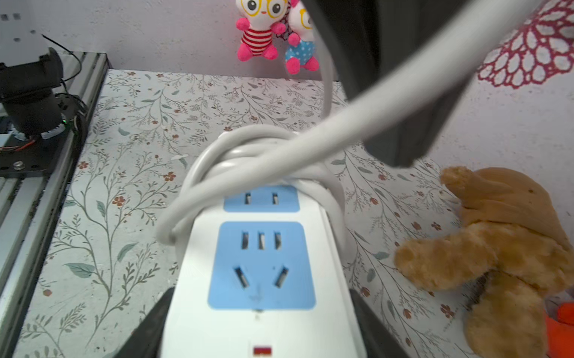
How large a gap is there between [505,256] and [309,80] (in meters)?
0.61

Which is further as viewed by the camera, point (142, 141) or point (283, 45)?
point (283, 45)

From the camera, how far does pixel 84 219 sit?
12.10 inches

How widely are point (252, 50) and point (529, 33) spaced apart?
560 mm

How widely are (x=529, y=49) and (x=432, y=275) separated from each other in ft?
1.43

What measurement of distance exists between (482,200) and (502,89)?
0.26 metres

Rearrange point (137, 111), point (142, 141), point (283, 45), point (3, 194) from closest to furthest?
point (3, 194), point (142, 141), point (137, 111), point (283, 45)

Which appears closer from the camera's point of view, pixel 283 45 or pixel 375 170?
pixel 375 170

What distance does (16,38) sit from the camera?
0.25m

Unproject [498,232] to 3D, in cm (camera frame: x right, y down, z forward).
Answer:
(26.8, 6.3, 35.7)

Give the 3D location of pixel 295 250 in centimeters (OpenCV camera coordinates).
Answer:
(0.2, 2.3, 8.9)

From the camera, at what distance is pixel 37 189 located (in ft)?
1.03

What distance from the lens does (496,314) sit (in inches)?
12.96

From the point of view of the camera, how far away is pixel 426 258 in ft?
1.16

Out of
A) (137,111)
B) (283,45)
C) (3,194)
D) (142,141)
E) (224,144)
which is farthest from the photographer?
(283,45)

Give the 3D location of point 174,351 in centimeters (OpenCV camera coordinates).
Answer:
(-2.9, 4.1, 6.4)

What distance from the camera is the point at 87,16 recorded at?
0.54 metres

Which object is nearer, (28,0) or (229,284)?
(229,284)

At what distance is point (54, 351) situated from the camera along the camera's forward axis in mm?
224

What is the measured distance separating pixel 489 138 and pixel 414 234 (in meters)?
0.28

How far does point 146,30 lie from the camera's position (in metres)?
0.60

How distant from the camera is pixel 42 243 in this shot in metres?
0.28

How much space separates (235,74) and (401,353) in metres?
0.77
